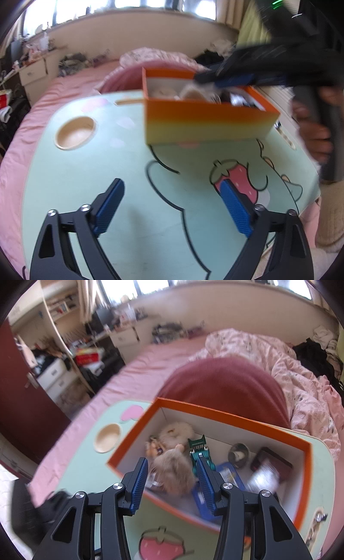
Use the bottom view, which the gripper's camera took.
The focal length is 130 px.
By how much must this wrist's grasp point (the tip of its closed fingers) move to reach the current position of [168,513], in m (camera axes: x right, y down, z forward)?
(-0.008, 0.083, 0.032)

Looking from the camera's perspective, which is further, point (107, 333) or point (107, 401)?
point (107, 333)

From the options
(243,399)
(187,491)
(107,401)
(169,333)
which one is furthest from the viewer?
(169,333)

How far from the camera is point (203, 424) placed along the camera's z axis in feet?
0.644

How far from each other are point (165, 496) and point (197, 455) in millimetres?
75

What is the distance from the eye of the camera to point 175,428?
21.0 centimetres

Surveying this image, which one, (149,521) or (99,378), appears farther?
(99,378)

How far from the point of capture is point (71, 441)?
61.6cm

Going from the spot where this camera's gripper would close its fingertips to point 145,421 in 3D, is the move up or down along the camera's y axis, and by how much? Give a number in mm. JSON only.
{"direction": "up", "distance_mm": 46}

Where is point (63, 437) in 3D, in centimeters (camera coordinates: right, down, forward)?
(-73.3, 6.4, 67.5)

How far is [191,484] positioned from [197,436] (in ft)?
0.269

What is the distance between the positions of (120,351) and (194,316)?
0.904m

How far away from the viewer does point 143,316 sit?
3.584 feet

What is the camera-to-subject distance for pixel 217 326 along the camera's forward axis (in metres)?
0.946

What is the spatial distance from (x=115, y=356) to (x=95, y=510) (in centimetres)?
180.1

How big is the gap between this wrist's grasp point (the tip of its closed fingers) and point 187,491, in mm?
55

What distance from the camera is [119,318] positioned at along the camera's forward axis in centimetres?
112.6

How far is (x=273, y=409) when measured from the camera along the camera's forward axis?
198 mm

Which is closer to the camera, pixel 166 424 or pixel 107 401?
pixel 166 424

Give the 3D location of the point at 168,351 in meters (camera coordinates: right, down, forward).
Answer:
(-0.031, -0.606, 0.940)

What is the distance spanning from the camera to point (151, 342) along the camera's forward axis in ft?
3.972

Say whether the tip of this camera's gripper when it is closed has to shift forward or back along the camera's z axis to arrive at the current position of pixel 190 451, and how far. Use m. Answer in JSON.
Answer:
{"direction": "forward", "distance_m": 0.069}

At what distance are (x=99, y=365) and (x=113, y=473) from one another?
1.514 metres

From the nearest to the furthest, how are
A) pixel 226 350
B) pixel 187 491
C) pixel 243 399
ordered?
pixel 187 491, pixel 243 399, pixel 226 350

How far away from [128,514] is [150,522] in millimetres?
127

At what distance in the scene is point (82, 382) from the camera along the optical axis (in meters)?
1.465

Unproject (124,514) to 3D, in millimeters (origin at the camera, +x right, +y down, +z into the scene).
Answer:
(-28, 50, 63)
